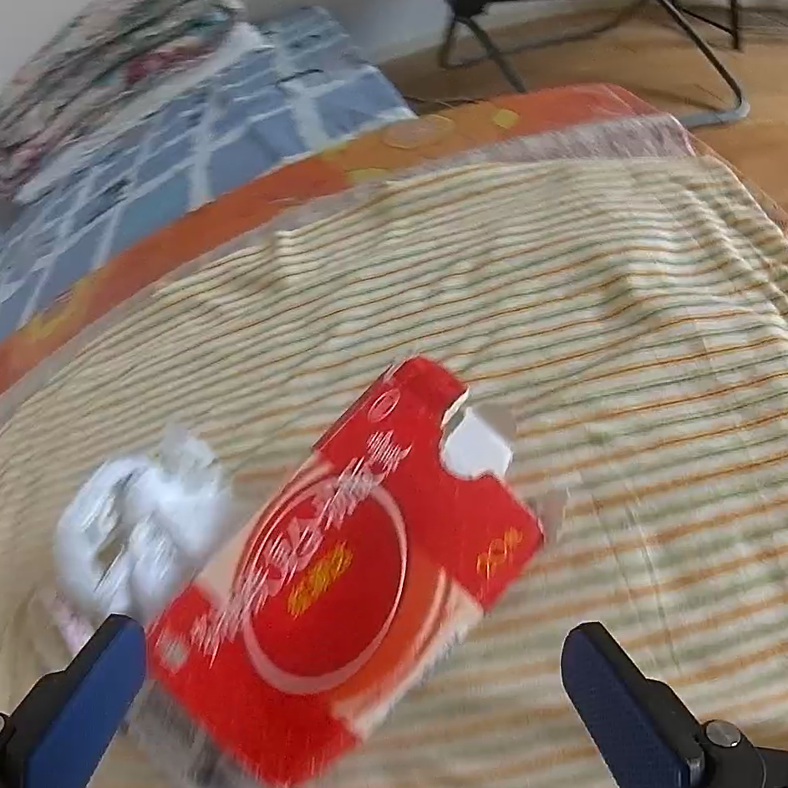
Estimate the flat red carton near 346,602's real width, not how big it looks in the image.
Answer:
7.8 cm
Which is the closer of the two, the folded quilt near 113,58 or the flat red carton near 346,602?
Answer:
the flat red carton
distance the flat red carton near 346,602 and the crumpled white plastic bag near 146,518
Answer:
8.8 cm
